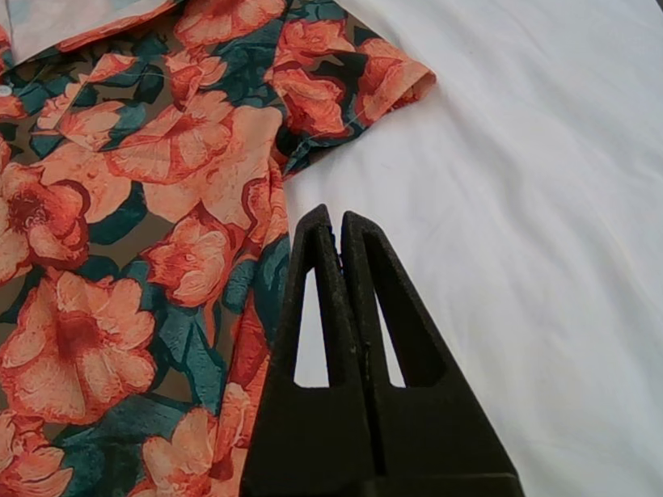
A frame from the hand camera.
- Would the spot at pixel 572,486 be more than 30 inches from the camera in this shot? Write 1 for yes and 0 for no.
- 0
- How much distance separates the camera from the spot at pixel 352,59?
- That's 0.410 metres.
